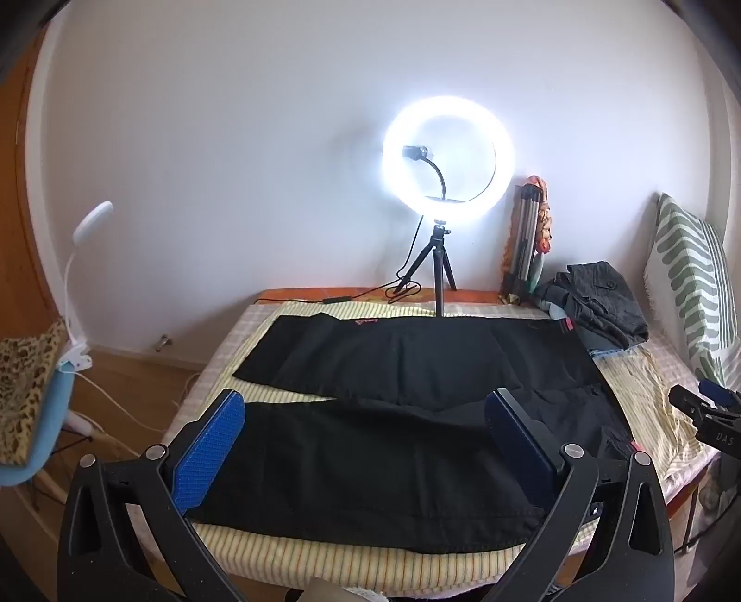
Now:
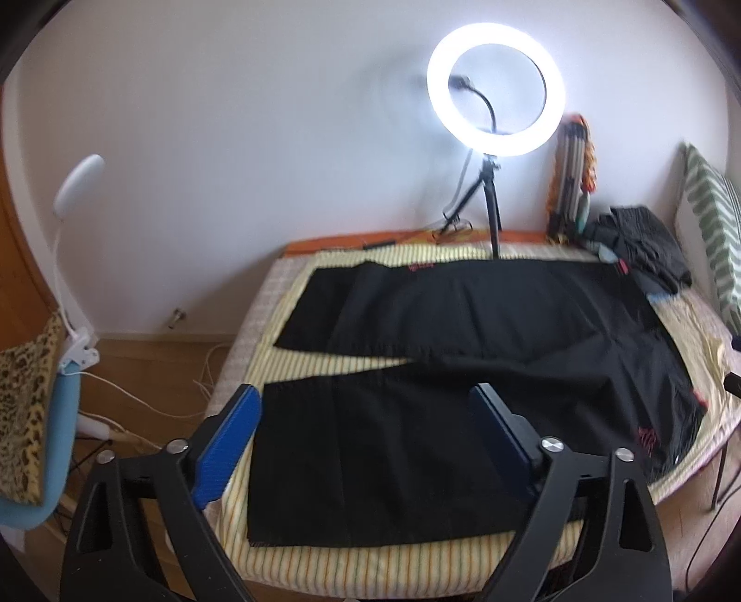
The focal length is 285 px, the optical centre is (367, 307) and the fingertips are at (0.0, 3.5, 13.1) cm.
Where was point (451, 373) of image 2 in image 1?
[366, 412]
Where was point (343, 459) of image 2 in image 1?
[266, 467]
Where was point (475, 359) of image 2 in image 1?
[390, 404]
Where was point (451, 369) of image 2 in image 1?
[366, 409]
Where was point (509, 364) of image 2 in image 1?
[418, 411]
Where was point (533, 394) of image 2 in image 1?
[437, 438]
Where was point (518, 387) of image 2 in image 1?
[422, 431]
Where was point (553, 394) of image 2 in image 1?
[456, 440]
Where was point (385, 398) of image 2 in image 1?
[308, 425]
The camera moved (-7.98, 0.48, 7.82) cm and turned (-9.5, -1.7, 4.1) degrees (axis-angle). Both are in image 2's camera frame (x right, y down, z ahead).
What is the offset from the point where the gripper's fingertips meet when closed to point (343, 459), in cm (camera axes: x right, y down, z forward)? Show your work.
Match in image 1: (266, 467)
Lens distortion: too large to triangulate
Depth ≈ 25.5 cm
Right of the camera ≈ -2.4 cm
Down from the camera ≈ 15.2 cm
From the fingertips = (right, down, depth) - fingertips = (-2.4, 15.2, 25.5) - (0.0, 3.5, 13.1) = (-2.4, 11.7, 12.4) cm
Is that point where the fingertips would close? no
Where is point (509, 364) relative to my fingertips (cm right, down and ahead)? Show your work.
Match in image 1: (418, 411)
Lens distortion: too large to triangulate
Depth ≈ 28.9 cm
Right of the camera ≈ 16.1 cm
Down from the camera ≈ 6.5 cm
From the fingertips = (right, down, depth) - fingertips = (16.1, 6.5, 28.9) - (0.0, 3.5, 13.1) = (16.1, 3.0, 15.8) cm
Is that point where the fingertips would close? no
